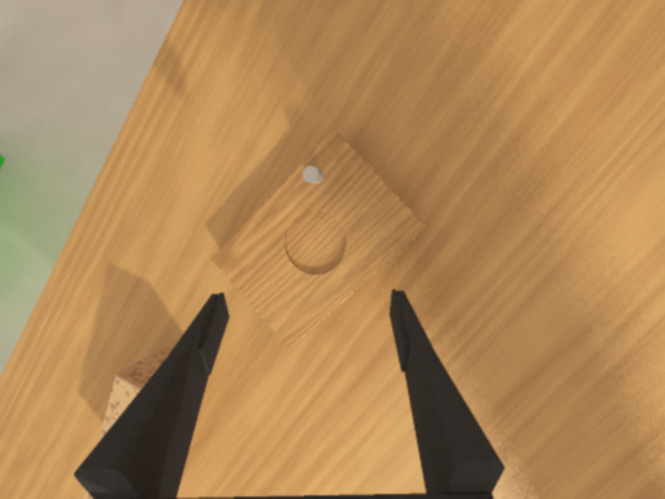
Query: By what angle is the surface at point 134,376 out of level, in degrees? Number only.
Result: 89
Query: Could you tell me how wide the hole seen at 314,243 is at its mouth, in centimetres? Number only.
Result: 4
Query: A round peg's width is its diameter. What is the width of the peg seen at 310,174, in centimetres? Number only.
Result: 1
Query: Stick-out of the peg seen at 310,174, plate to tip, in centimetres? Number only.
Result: 1
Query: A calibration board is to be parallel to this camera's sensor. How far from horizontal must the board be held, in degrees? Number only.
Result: 15
